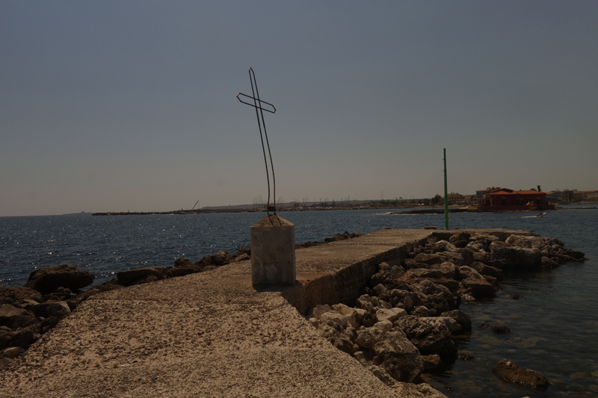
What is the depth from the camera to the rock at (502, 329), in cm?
701.2
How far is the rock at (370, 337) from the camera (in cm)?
502.0
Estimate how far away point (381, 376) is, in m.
3.963
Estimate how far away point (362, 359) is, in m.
4.684
